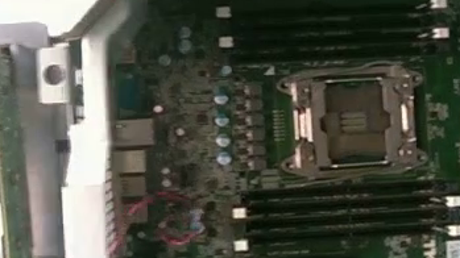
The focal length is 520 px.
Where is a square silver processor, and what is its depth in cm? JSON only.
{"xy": [352, 113], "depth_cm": 36.1}
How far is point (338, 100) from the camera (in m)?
0.361
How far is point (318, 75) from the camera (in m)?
0.360
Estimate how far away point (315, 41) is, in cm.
36.2
